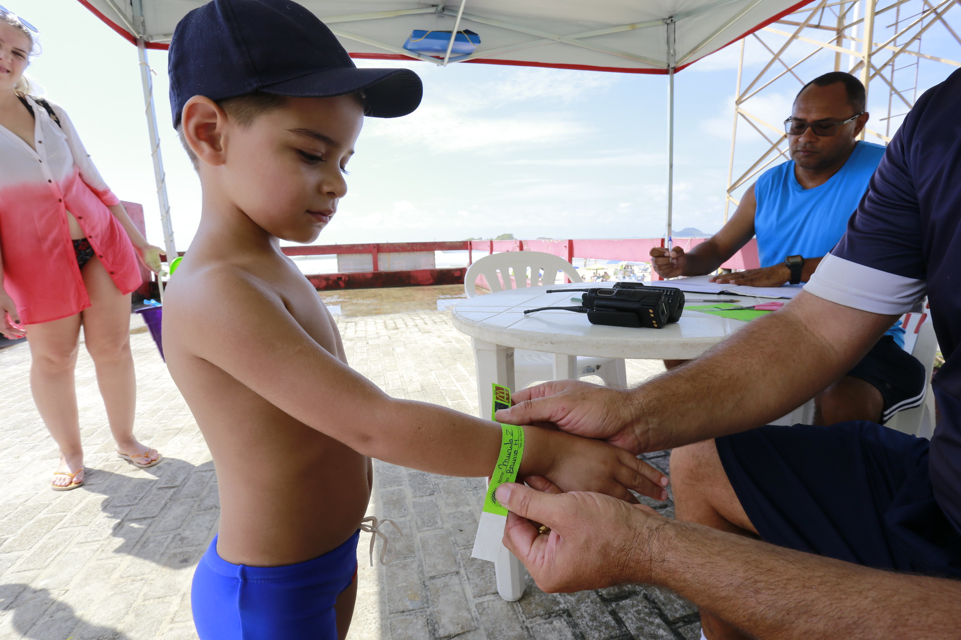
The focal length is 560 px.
<question>As seen in the photo, which lies farther from the camera: the green wristband at pixel x=507, y=452 or the black sunglasses at pixel x=816, y=126?</question>
<answer>The black sunglasses is further away.</answer>
<question>dist the black sunglasses at pixel x=816, y=126 to the green wristband at pixel x=507, y=452?</question>
<answer>I get 98.3 cm.</answer>
